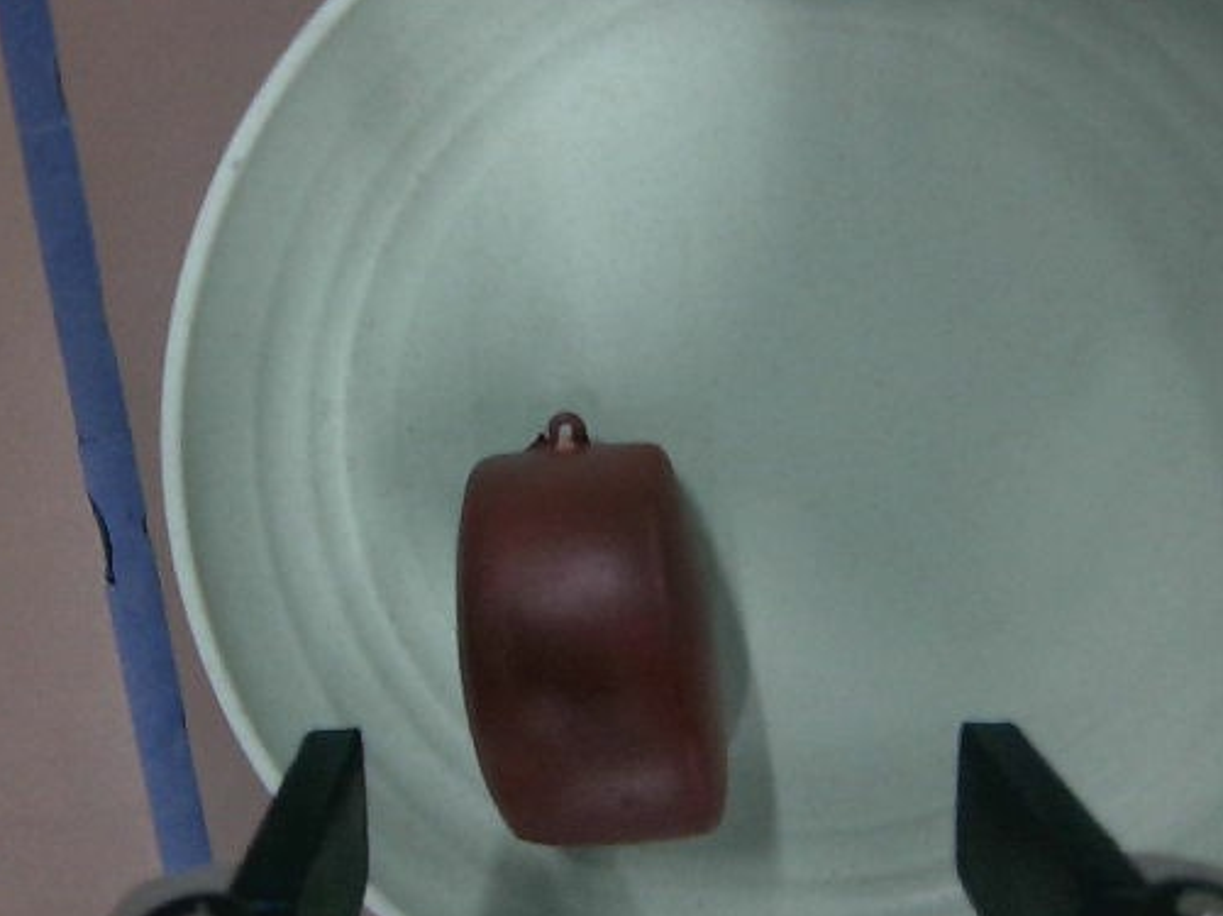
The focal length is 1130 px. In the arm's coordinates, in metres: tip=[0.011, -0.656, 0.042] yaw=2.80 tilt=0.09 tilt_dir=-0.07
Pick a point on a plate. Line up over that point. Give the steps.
Plate: pixel (858, 138)
Going straight down, the gripper lands at: (655, 760)
Gap right in the image ≈ 0.032 m
Gap up in the image ≈ 0.089 m
Image right, in the arm's axes = (cos(yaw), sin(yaw)) = (cos(2.80), sin(2.80)) = (-0.942, 0.335)
Image up, in the arm's axes = (-sin(yaw), cos(yaw)) = (-0.335, -0.942)
Move = gap right × image right + gap up × image up = 0.032 × (-0.942, 0.335) + 0.089 × (-0.335, -0.942) = (-0.060, -0.073) m
Goal = tip + move = (0.011, -0.656) + (-0.060, -0.073) = (-0.049, -0.729) m
Length of the move = √((-0.060)² + (-0.073)²) = 0.094 m
Lined up before moving (within 0.02 m)? 0.094 ≥ 0.02, so no
